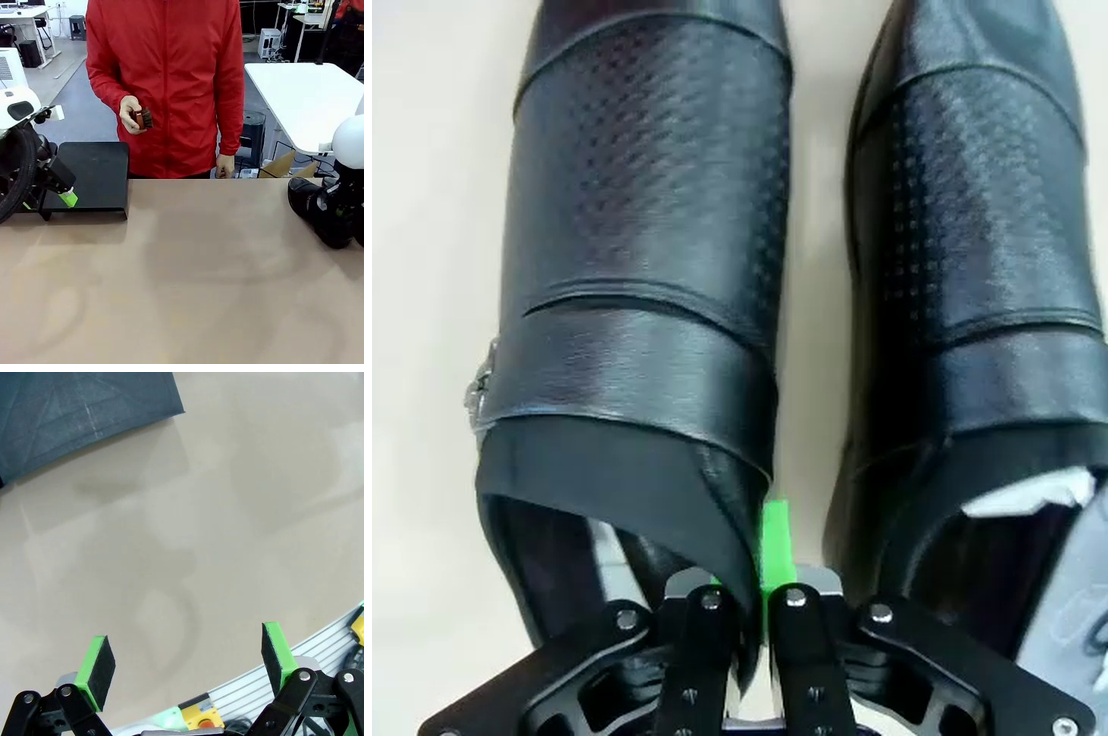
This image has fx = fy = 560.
Input: What is the range offset of the point at (484, 612) behind the point at (875, 175)?
Output: Around 3.1 inches deeper.
Input: How far away from the viewer does the point at (1042, 116) sit?
Output: 5.3 inches or so.
Input: distance from camera to the point at (928, 340)?
Output: It's roughly 5.4 inches from the lens.
Input: Tell me the distance from the viewpoint to the point at (595, 304).
Output: The point at (595, 304) sits about 4.2 inches away.
Input: How far from the camera would you say the point at (1070, 210) is?
Output: Approximately 5.3 inches.
Input: Along the viewing direction, how far away is the point at (397, 664)?
Output: Its depth is about 9.7 inches.
Input: Calculate the distance from the point at (928, 340) to the point at (397, 664).
Output: Looks like 12.9 inches.
Input: Estimate, in the real 3D scene, the distance from the point at (875, 175) to the point at (1070, 210).
Output: I'd say 2.3 inches.
